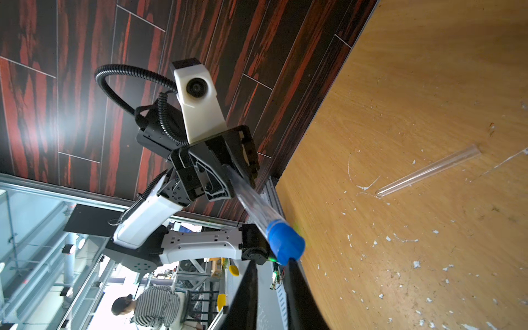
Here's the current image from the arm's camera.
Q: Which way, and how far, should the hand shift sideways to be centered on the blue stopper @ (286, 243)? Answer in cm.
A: Right by 1.1 cm.
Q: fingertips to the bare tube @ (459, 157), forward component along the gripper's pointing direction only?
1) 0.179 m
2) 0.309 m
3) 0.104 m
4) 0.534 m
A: 1) 0.179 m
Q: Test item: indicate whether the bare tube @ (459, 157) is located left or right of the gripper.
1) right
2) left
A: 1) right
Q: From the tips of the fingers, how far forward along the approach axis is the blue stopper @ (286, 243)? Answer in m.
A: 0.015 m.
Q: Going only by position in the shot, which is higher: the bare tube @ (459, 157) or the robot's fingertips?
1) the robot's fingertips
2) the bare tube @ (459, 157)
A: 2) the bare tube @ (459, 157)
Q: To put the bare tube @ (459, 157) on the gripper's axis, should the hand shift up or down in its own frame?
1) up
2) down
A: 2) down
